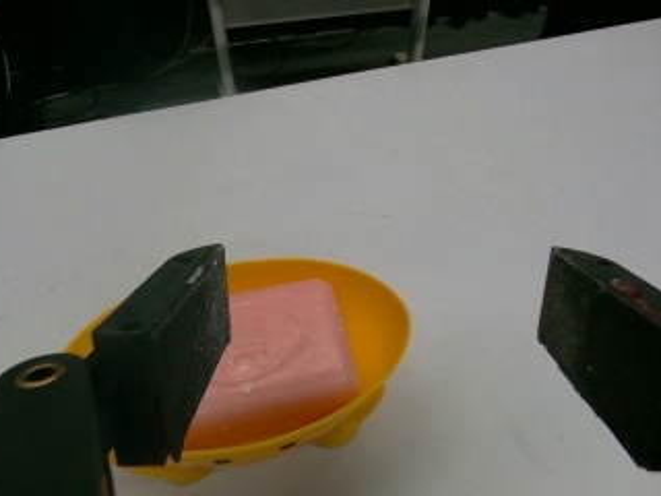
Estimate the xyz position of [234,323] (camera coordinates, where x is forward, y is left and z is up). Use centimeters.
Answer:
(16.9, 3.6, -2.8)

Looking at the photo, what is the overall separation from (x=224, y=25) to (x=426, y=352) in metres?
1.34

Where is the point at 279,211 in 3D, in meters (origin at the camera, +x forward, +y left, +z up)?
(0.289, 0.032, 0.023)

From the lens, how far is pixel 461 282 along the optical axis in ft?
0.82

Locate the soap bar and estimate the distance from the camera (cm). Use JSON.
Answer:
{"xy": [290, 346], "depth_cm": 16.3}

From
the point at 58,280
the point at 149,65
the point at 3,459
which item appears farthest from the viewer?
the point at 149,65

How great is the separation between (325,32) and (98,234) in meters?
1.71

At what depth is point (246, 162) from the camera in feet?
1.06

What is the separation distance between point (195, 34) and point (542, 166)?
151.0 cm

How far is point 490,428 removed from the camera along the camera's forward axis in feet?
0.65

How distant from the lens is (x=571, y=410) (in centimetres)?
20.3

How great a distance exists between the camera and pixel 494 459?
0.19 meters

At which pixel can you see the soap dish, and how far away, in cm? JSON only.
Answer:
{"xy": [389, 315], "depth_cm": 17.8}

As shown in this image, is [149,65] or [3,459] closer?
[3,459]

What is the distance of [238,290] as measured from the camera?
190 millimetres

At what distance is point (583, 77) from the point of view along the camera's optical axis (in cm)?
41.3

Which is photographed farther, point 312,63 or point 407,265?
point 312,63

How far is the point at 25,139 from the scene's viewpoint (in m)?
0.34

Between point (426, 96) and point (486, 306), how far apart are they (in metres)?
0.22
